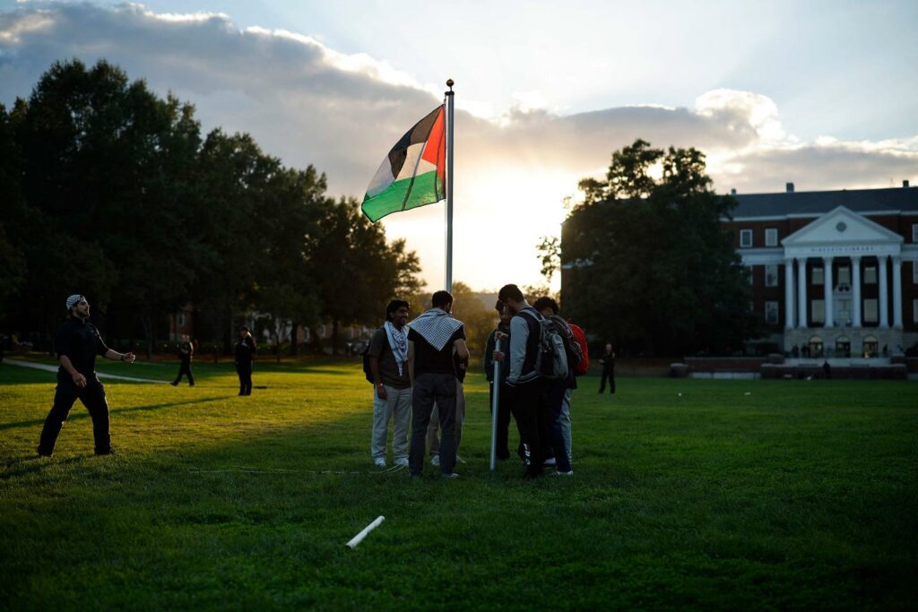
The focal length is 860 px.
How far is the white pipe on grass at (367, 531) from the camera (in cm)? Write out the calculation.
Opposite edges: (348, 548), (383, 515)
Real span ≈ 37.3 cm
Span in the image = √((383 − 348)² + (548 − 515)²) = 48 px
Depth = focal length × real span / span in the image = 860 × 37.3 / 48 = 668.3 cm
